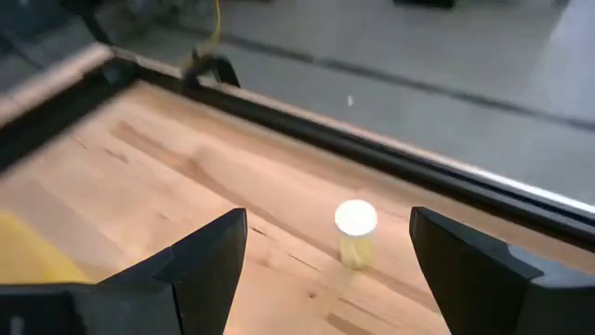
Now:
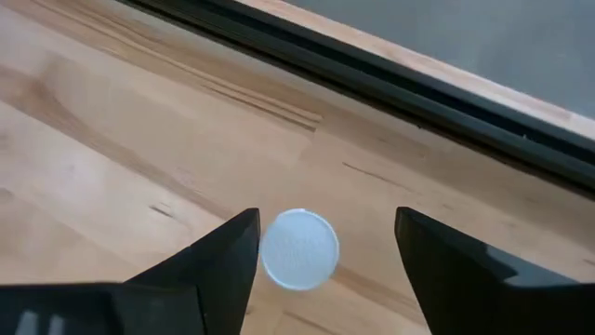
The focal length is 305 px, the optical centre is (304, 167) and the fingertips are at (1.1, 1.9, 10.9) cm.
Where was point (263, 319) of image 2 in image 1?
[321, 303]
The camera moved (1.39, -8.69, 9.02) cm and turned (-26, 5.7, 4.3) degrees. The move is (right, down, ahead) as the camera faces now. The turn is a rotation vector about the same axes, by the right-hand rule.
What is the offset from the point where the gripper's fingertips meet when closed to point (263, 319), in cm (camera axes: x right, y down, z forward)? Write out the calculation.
Same point in image 1: (321, 303)
Lens distortion: small
Corrected for the turn = (321, 303) rotated by (26, -5.7, -4.3) degrees = (294, 156)
Parallax in y = 156 - 319 = -163 px
Pixels from centre = 156 - 167 = -11 px
Depth = (focal length × move down - pixels from centre × move ahead) / parallax = (305 × (-8.69) - (-11) × 9.02) / (-163) = (-2650.45 - (-99.22)) / (-163) = -2551.23 / (-163) = 15.7 cm
Right of the camera = (x - centre x) × depth / focal length = (263 - 304) × 15.7 / 305 = -2.1 cm
Down from the camera = (y - centre y) × depth / focal length = (319 - 167) × 15.7 / 305 = 7.8 cm
From the fingertips = (right, down, depth) - fingertips = (-2.1, 7.8, 15.7) - (1.1, 1.9, 10.9) = (-3.2, 5.9, 4.8) cm
If I closed now, would that point be between the fingertips? no
